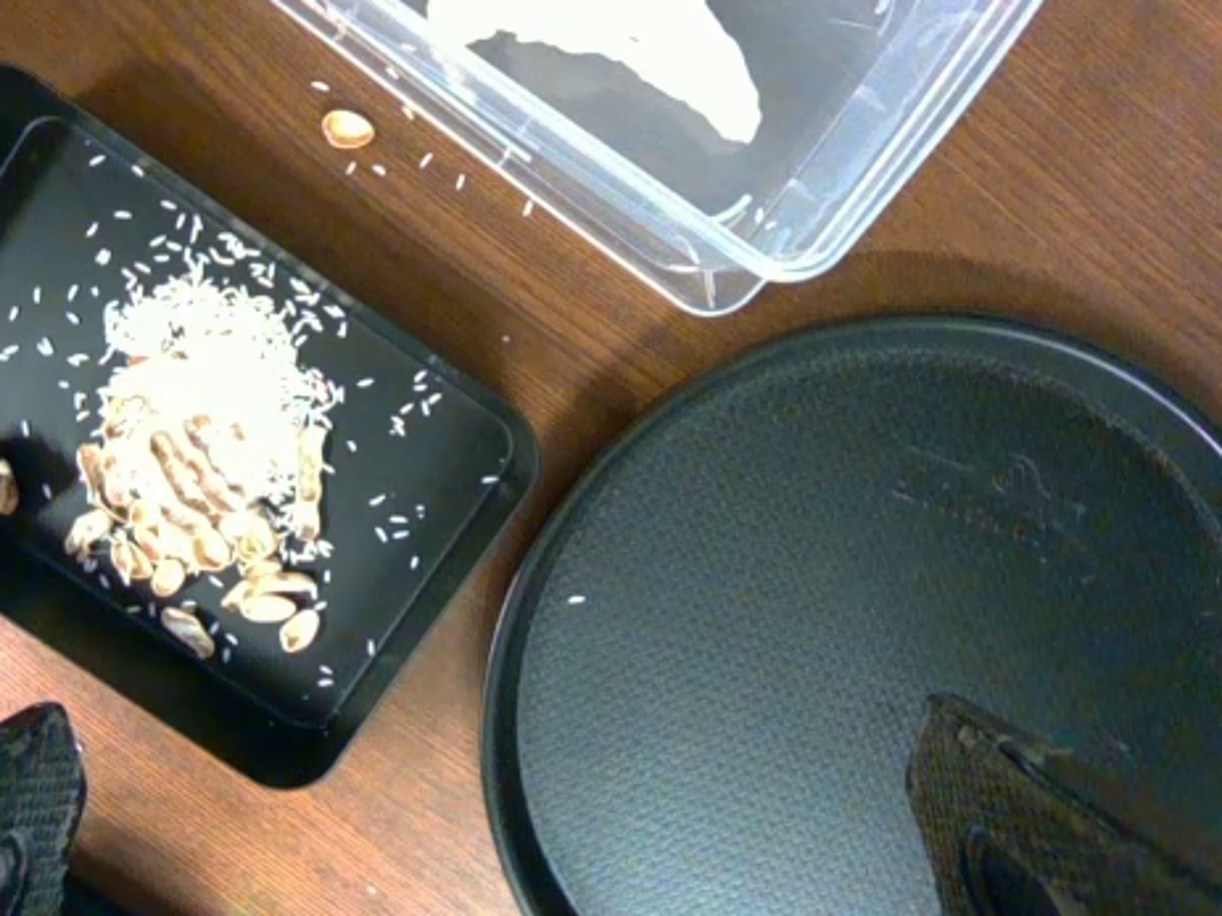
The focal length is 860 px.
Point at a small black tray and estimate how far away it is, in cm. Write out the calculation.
Pixel: (17, 172)
Edge pixels: (17, 618), (269, 241)
Size in pixels = √((269 − 17)² + (618 − 241)²) = 453 px
Real size ≈ 19.1 cm
Depth = focal length × real size / size in pixels = 860 × 19.1 / 453 = 36.3 cm
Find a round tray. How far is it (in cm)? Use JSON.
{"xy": [919, 510], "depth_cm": 37.6}
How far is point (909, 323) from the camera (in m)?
0.36
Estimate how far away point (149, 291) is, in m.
0.37
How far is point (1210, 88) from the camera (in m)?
0.36
